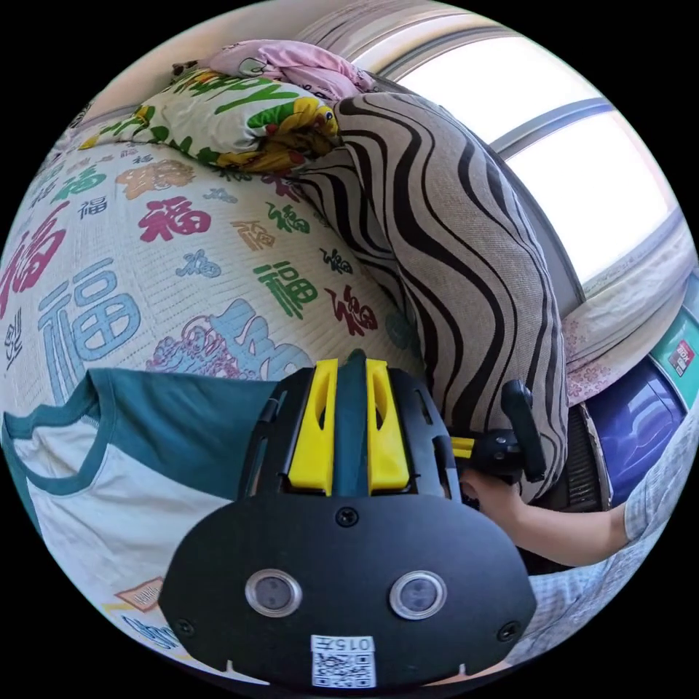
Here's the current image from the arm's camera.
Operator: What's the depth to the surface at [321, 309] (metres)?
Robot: about 0.450 m
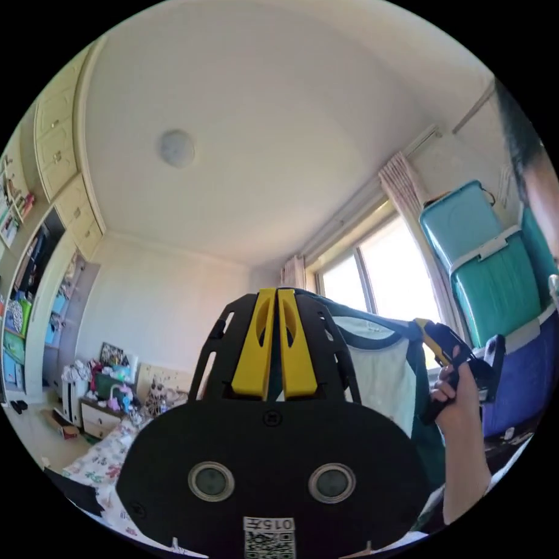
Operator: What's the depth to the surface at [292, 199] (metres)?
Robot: about 2.067 m
